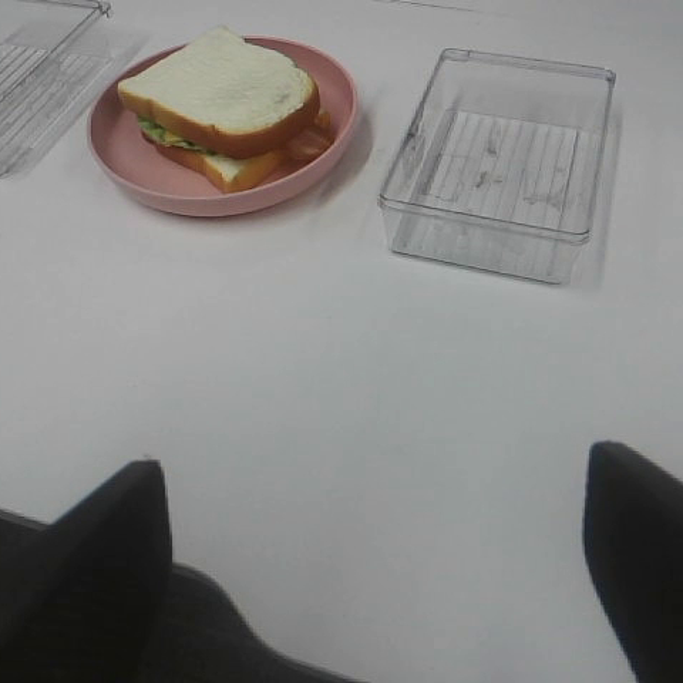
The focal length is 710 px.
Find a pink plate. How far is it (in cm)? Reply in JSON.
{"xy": [152, 178], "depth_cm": 52.6}
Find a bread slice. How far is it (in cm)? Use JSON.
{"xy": [228, 93], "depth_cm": 51.3}
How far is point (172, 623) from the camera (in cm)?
33.2
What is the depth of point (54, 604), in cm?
8.0
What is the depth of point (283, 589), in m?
0.339
